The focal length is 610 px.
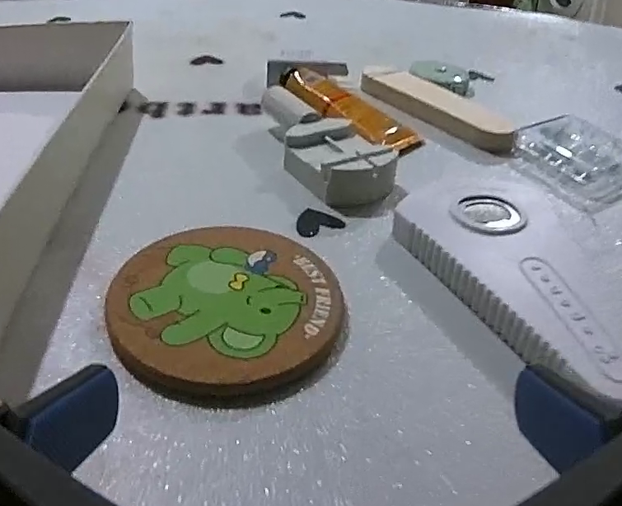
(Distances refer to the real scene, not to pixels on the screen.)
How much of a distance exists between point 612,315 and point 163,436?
0.606ft

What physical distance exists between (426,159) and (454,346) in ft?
0.534

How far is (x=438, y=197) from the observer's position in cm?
30.5

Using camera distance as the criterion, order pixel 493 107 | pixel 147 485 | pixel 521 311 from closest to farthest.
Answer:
pixel 147 485
pixel 521 311
pixel 493 107

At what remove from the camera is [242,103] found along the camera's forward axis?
42.5 cm

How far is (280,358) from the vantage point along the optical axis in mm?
221

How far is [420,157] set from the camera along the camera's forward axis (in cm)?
37.1

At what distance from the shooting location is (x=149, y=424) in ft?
0.666

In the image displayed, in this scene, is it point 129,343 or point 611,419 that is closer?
point 611,419

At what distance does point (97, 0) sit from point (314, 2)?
0.855 ft

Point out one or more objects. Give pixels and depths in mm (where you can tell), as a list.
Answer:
- pale wooden bar (437, 110): 405 mm
- tray (45, 174): 260 mm
- clear plastic case (581, 149)
- white cylinder (288, 101): 367 mm
- green elephant (224, 310): 240 mm
- orange tube (350, 108)

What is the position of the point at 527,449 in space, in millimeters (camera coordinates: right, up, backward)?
(76, -70, -200)

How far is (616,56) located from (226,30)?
43.1cm

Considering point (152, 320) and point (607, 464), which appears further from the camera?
point (152, 320)

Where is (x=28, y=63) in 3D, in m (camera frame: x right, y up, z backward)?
(-0.218, 0.142, -0.418)

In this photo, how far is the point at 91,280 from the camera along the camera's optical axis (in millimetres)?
262

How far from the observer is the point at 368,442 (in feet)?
0.664

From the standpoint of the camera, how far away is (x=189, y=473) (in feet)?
0.616
